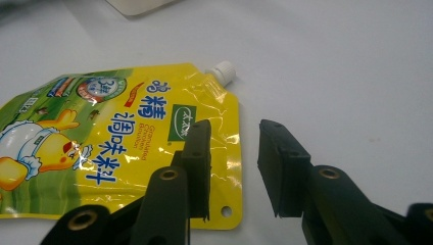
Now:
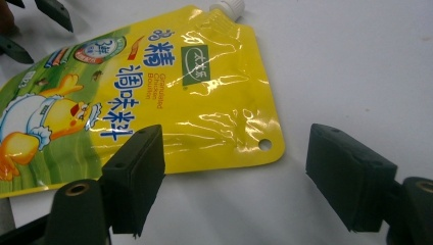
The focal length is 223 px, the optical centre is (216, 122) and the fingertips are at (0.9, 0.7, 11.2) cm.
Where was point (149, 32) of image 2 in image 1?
[149, 80]
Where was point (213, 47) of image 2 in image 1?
[201, 109]
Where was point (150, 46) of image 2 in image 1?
[147, 97]
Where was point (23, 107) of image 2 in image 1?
[20, 133]
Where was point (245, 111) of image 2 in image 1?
[216, 177]
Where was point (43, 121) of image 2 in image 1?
[35, 152]
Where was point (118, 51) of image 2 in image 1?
[118, 93]
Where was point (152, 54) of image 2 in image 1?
[147, 106]
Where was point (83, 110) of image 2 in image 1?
[74, 149]
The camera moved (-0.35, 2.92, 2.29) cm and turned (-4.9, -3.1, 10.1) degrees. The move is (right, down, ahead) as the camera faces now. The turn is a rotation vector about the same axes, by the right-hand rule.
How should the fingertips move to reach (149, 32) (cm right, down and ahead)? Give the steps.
Same point in image 1: (149, 80)
Lens distortion: small
With the camera's turn undone = (149, 80) rotated by (4.9, 3.1, -10.1) degrees = (153, 72)
Disparity in y = 72 − 32 = 40 px
Pixels from centre = 72 − 122 = -50 px
Depth = (focal length × move down − pixels from centre × move ahead) ÷ disparity = (223 × 2.92 − (-50) × 2.29) ÷ 40 = (651.16 − (-114.5)) ÷ 40 = 765.66 ÷ 40 = 19.1 cm
Right of the camera = (x − centre x) × depth ÷ focal length = (149 − 216) × 19.1 ÷ 223 = -5.7 cm
Down from the camera = (y − centre y) × depth ÷ focal length = (32 − 122) × 19.1 ÷ 223 = -7.7 cm
From the fingertips = (right, down, depth) − fingertips = (-5.7, -7.7, 19.1) − (0.9, 0.7, 11.2) = (-6.6, -8.4, 7.9) cm
Between the fingers? no
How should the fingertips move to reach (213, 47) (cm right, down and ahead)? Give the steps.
Same point in image 1: (201, 109)
Lens distortion: small
With the camera's turn undone = (201, 109) rotated by (4.9, 3.1, -10.1) degrees = (209, 92)
Disparity in y = 92 − 47 = 45 px
Pixels from centre = 92 − 122 = -30 px
Depth = (focal length × move down − pixels from centre × move ahead) ÷ disparity = (223 × 2.92 − (-30) × 2.29) ÷ 45 = (651.16 − (-68.7)) ÷ 45 = 719.86 ÷ 45 = 16.0 cm
Right of the camera = (x − centre x) × depth ÷ focal length = (213 − 216) × 16.0 ÷ 223 = -0.2 cm
Down from the camera = (y − centre y) × depth ÷ focal length = (47 − 122) × 16.0 ÷ 223 = -5.4 cm
From the fingertips = (right, down, depth) − fingertips = (-0.2, -5.4, 16.0) − (0.9, 0.7, 11.2) = (-1.1, -6.1, 4.8) cm
Between the fingers? no
